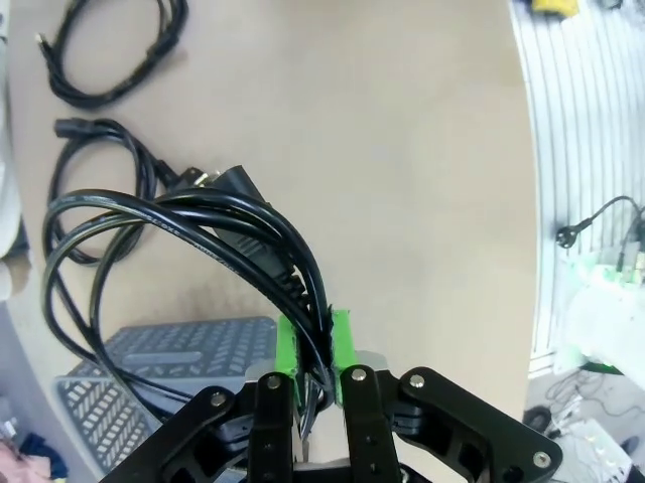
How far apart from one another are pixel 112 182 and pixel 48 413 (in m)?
2.020

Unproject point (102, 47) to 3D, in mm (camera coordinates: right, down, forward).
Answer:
(-236, -213, 298)

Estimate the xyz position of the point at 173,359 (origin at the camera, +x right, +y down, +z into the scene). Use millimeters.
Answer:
(-130, 98, 290)

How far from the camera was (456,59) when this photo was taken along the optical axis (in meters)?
0.319

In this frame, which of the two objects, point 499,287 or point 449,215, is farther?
point 499,287

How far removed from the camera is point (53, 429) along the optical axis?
1.521 m

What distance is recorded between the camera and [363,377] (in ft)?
0.345

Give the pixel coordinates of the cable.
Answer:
(182, 215)

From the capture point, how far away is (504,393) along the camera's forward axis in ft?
1.391

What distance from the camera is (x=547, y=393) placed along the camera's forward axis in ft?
4.950

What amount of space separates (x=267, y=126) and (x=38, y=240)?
311mm

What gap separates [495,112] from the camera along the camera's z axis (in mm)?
334

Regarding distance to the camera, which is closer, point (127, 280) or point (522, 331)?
point (127, 280)

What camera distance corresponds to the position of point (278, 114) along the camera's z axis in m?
0.329

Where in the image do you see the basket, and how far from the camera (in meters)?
(152, 343), 0.328 meters

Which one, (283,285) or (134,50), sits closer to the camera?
(283,285)

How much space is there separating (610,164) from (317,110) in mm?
537

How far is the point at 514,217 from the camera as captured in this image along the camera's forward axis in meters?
0.363

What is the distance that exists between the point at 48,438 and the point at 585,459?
10.047ft
